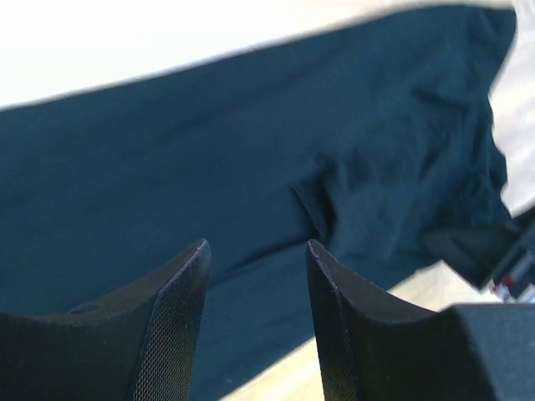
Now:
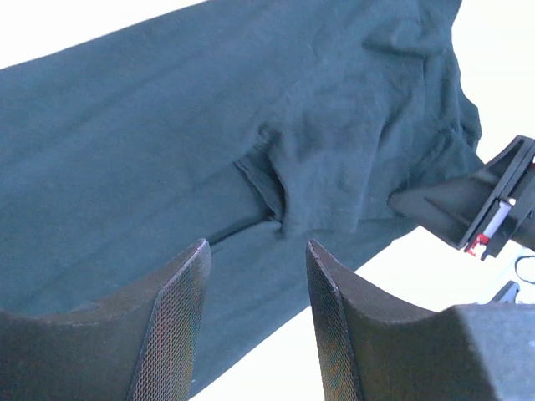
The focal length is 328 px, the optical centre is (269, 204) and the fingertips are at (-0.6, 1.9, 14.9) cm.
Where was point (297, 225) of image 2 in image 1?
[338, 248]
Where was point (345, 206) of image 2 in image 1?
[382, 236]
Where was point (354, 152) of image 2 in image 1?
[395, 187]
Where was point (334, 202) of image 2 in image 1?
[373, 231]
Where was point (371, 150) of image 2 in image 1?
[410, 187]
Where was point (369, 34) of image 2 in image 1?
[420, 84]
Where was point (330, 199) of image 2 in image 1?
[370, 227]
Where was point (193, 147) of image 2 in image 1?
[250, 170]
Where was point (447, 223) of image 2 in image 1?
[469, 263]
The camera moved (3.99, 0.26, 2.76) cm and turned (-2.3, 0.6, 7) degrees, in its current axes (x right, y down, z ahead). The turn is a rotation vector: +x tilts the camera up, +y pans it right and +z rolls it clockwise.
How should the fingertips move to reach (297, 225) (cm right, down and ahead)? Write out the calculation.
Same point in image 1: (338, 248)
Lens distortion: small
Corrected for the turn = (338, 248) rotated by (2.3, -0.6, -7) degrees = (338, 226)
Shift in x = 338 − 297 = 41 px
Pixels from centre = 338 − 269 = 69 px
Depth = (focal length × move right − pixels from centre × move ahead) / shift = (328 × 3.99 − 69 × 2.76) / 41 = (1308.72 − 190.44) / 41 = 1118.28 / 41 = 27.3 cm
Right of the camera = (x − centre x) × depth / focal length = (297 − 269) × 27.3 / 328 = 2.3 cm
Down from the camera = (y − centre y) × depth / focal length = (225 − 204) × 27.3 / 328 = 1.7 cm
From the fingertips = (right, down, depth) − fingertips = (2.3, 1.7, 27.3) − (-0.6, 1.9, 14.9) = (2.9, -0.2, 12.4) cm
Between the fingers? no
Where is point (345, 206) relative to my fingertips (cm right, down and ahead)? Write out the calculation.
Same point in image 1: (382, 236)
Lens distortion: small
Corrected for the turn = (382, 236) rotated by (2.3, -0.6, -7) degrees = (380, 209)
Shift in x = 380 − 345 = 35 px
Pixels from centre = 380 − 269 = 111 px
Depth = (focal length × move right − pixels from centre × move ahead) / shift = (328 × 3.99 − 111 × 2.76) / 35 = (1308.72 − 306.36) / 35 = 1002.36 / 35 = 28.6 cm
Right of the camera = (x − centre x) × depth / focal length = (345 − 269) × 28.6 / 328 = 6.6 cm
Down from the camera = (y − centre y) × depth / focal length = (206 − 204) × 28.6 / 328 = 0.2 cm
From the fingertips = (right, down, depth) − fingertips = (6.6, 0.2, 28.6) − (-0.6, 1.9, 14.9) = (7.2, -1.7, 13.7) cm
Between the fingers? no
